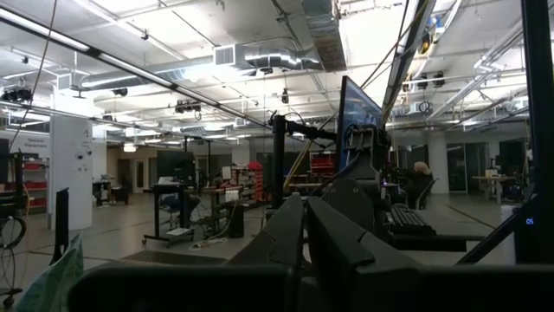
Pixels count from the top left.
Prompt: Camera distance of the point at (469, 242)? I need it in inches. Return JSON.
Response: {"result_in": 36.2}

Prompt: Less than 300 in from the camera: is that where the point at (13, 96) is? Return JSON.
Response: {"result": true}

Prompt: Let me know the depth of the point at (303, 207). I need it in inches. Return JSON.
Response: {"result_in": 3.7}

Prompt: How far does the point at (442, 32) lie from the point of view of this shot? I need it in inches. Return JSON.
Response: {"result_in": 125.7}

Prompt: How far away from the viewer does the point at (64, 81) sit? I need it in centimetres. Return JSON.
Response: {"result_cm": 420.8}

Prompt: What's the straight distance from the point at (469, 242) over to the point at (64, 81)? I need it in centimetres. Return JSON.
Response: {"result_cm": 529.3}

